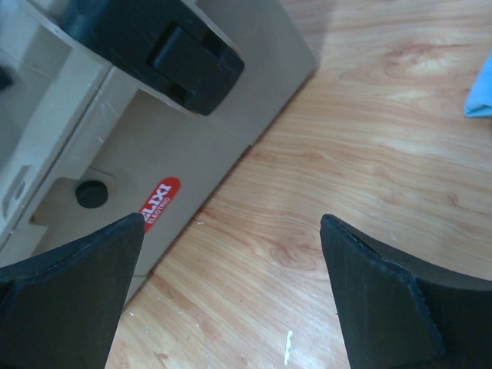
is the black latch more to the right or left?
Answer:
Left.
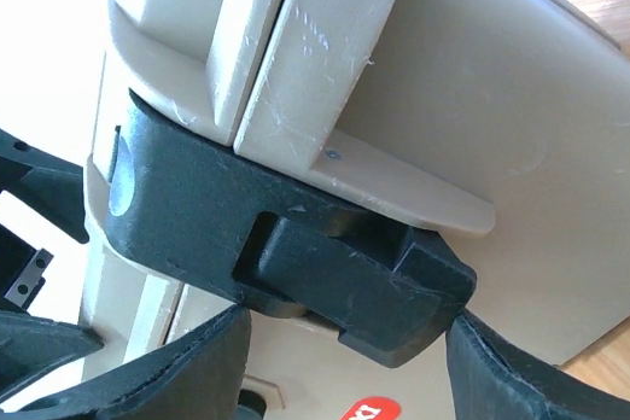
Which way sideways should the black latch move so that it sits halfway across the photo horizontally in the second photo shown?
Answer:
Right.
